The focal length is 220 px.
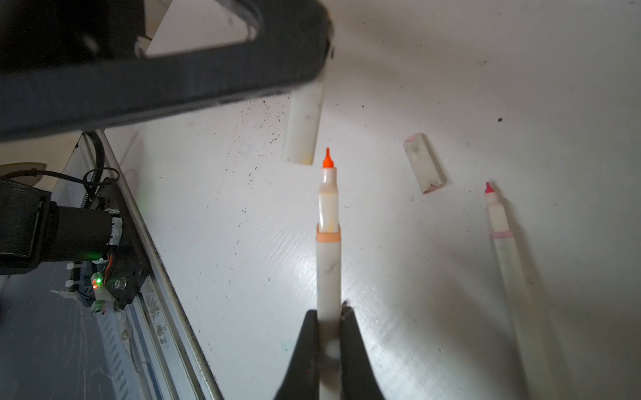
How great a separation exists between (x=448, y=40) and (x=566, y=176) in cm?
11.5

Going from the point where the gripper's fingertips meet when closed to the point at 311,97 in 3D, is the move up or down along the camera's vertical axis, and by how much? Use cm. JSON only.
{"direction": "up", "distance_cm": 7.5}

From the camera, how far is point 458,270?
5.35 inches

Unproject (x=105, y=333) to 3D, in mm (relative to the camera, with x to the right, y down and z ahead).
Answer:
(-286, 167, 287)

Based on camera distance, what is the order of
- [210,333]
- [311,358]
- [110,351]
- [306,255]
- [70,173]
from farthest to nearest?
[70,173] → [110,351] → [210,333] → [306,255] → [311,358]

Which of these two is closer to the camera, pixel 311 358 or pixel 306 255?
pixel 311 358

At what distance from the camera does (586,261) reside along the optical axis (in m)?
0.11

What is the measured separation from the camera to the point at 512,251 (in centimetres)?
11.7

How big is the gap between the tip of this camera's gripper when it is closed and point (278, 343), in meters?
0.11

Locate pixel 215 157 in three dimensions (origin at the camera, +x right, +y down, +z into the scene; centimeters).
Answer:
(-13.3, -4.1, 26.3)

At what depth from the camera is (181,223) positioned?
0.27m

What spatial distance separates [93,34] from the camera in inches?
2.42

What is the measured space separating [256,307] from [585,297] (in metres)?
0.21

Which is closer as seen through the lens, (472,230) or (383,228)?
(472,230)

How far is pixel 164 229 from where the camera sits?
0.28 meters

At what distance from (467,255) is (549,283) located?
0.124ft

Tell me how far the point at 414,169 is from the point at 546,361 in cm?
11.3

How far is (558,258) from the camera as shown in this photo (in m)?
0.12

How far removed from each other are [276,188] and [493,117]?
173mm

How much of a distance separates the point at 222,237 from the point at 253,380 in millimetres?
123

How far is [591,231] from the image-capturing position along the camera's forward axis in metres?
0.11

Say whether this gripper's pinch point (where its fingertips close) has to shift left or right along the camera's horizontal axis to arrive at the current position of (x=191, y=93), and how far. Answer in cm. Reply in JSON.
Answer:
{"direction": "left", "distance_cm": 3.0}

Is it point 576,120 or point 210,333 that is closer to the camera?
point 576,120

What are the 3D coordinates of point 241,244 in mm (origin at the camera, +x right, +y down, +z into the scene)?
(-85, 45, 219)

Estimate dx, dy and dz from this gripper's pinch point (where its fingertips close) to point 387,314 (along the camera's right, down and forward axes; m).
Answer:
(0.040, 0.024, 0.055)

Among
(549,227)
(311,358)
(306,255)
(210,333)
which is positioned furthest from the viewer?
(210,333)

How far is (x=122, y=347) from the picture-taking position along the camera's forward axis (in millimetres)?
265
